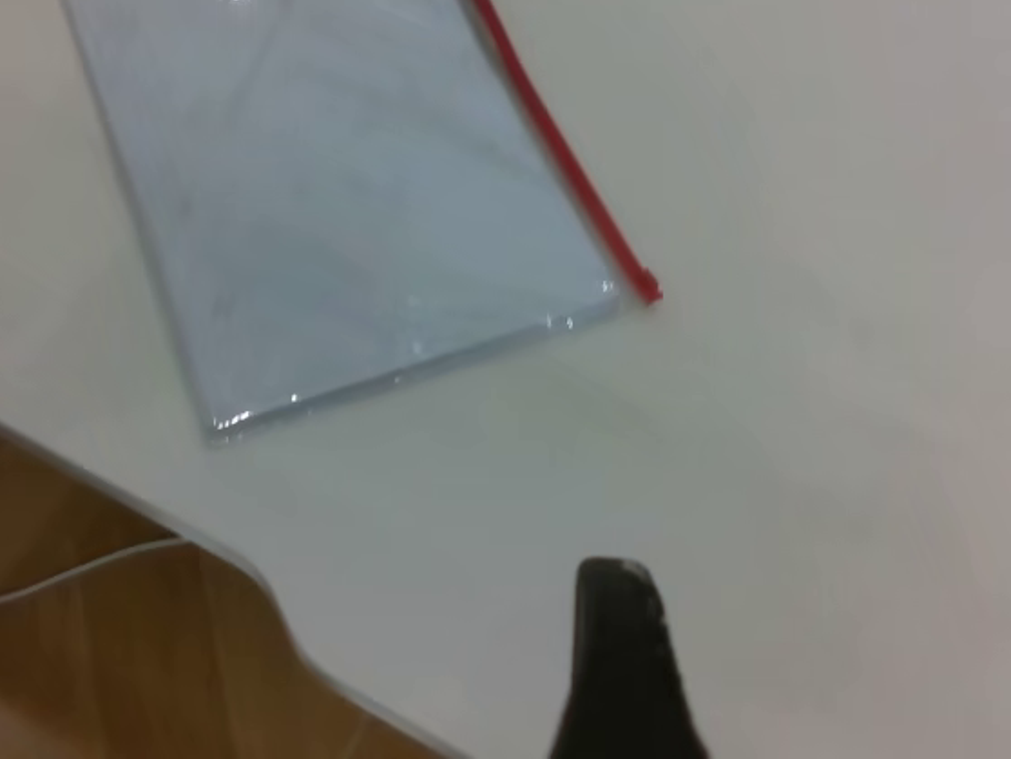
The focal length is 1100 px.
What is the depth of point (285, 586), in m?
0.475
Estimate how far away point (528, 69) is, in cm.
63.9
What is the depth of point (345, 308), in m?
0.549
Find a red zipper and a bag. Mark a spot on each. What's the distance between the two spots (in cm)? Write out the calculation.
Red zipper: pixel (540, 125), depth ≈ 61.6 cm
Bag: pixel (341, 162), depth ≈ 59.6 cm
Gap in the image plane ≈ 11.2 cm
Depth gap = 61.6 - 59.6 = 2.0 cm
Distance = sqrt(gap in the image plane^2 + depth gap^2) = sqrt(11.2^2 + 2.0^2) = 11.4 cm
